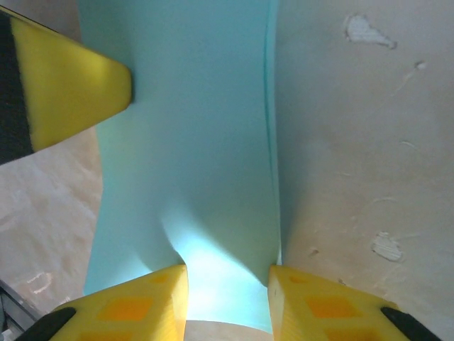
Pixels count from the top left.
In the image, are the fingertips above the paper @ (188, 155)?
no

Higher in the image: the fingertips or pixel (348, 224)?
pixel (348, 224)

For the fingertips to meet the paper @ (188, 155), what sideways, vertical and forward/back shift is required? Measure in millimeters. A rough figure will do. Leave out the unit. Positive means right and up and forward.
-15, 34, 26

